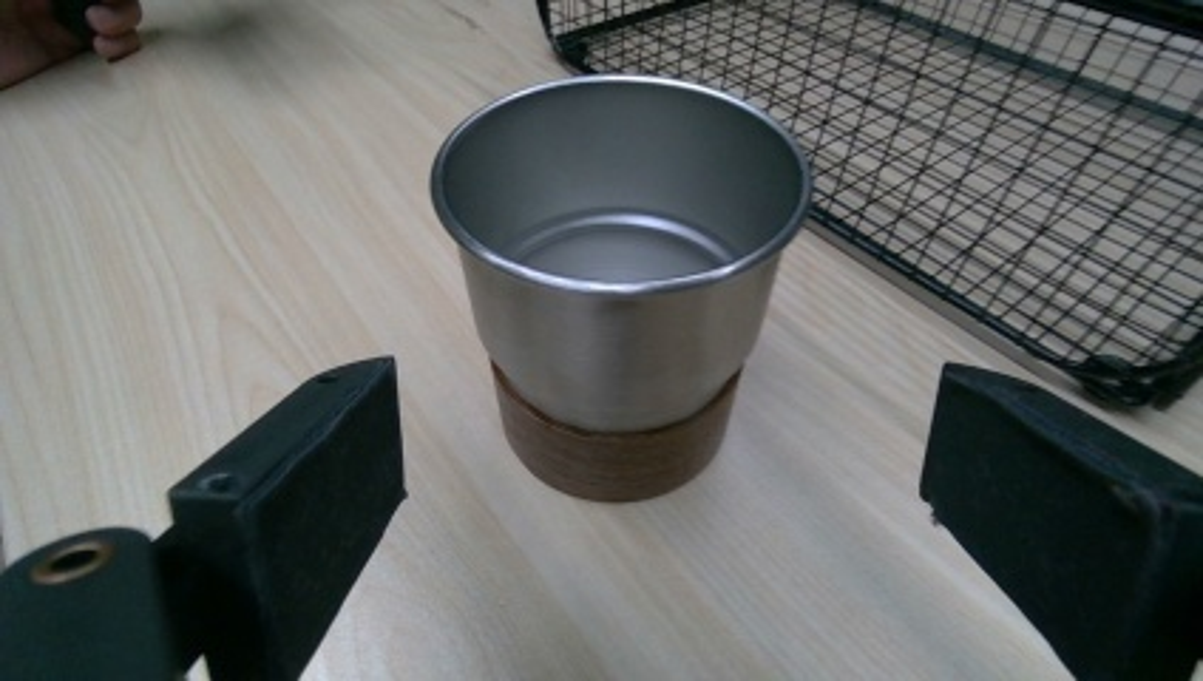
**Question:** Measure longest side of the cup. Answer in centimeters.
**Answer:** around 10.5 centimeters

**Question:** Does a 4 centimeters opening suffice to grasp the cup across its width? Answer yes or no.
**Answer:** no

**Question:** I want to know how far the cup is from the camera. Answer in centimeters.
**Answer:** around 17.6 centimeters

